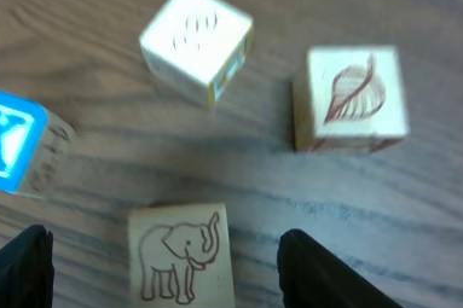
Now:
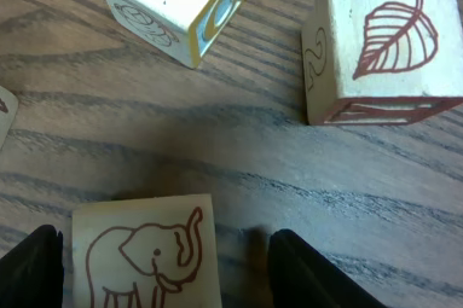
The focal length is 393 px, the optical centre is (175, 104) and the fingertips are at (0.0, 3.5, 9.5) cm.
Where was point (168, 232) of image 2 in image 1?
[195, 229]
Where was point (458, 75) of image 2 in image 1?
[398, 122]
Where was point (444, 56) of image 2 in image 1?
[387, 108]
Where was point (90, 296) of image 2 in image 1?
[142, 273]
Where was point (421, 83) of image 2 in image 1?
[371, 128]
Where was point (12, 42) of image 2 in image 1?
[69, 87]
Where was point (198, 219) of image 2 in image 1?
[216, 220]
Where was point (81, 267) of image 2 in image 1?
[135, 253]
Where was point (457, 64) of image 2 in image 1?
[397, 114]
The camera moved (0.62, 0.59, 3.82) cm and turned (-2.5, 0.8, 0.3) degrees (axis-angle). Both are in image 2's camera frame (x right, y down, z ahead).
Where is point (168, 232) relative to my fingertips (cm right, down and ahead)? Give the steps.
In image 1: (195, 229)
Lens distortion: small
Corrected for the turn = (195, 229) rotated by (2.5, -0.8, -0.3) degrees = (190, 210)
Parallax in x = 190 - 168 = 22 px
Pixels from centre = 190 - 175 = 15 px
Depth = (focal length × move right - pixels from centre × move ahead) / parallax = (393 × 0.62 - 15 × 3.82) / 22 = (243.66 - 57.3) / 22 = 186.36 / 22 = 8.5 cm
Right of the camera = (x - centre x) × depth / focal length = (168 - 175) × 8.5 / 393 = -0.2 cm
Down from the camera = (y - centre y) × depth / focal length = (232 - 104) × 8.5 / 393 = 2.8 cm
From the fingertips = (right, down, depth) - fingertips = (-0.2, 2.8, 8.5) - (0.0, 3.5, 9.5) = (-0.2, -0.7, -1.0) cm
Between the fingers? maybe
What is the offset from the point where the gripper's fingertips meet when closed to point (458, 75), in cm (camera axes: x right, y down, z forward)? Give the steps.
In image 1: (398, 122)
Lens distortion: small
Corrected for the turn = (398, 122) rotated by (2.5, -0.8, -0.3) degrees = (391, 104)
Parallax in x = 391 - 458 = -67 px
Pixels from centre = 391 - 175 = 216 px
Depth = (focal length × move right - pixels from centre × move ahead) / parallax = (393 × 0.62 - 216 × 3.82) / (-67) = (243.66 - 825.12) / (-67) = -581.46 / (-67) = 8.7 cm
Right of the camera = (x - centre x) × depth / focal length = (458 - 175) × 8.7 / 393 = 6.3 cm
Down from the camera = (y - centre y) × depth / focal length = (75 - 104) × 8.7 / 393 = -0.6 cm
From the fingertips = (right, down, depth) - fingertips = (6.3, -0.6, 8.7) - (0.0, 3.5, 9.5) = (6.3, -4.1, -0.8) cm
Between the fingers? no
